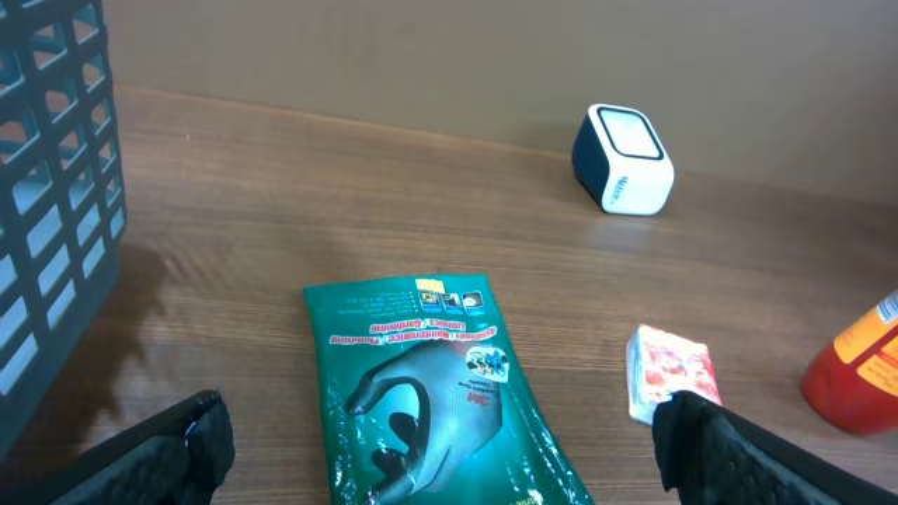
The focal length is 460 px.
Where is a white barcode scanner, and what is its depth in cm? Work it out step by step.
Pixel: (622, 162)
Edge pixels: (572, 154), (672, 165)
Size in the image = sqrt((672 - 572)^2 + (165 - 154)^2) = 101 px
Real size: about 11.9 cm
Depth = focal length * real size / size in the image = 460 * 11.9 / 101 = 54.2 cm
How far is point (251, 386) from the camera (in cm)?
26.6
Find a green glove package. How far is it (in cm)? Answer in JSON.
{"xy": [438, 436], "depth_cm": 24.4}
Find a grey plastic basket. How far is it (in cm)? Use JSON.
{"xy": [63, 215], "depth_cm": 21.3}
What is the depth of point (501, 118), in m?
0.609
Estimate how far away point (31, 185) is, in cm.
19.4
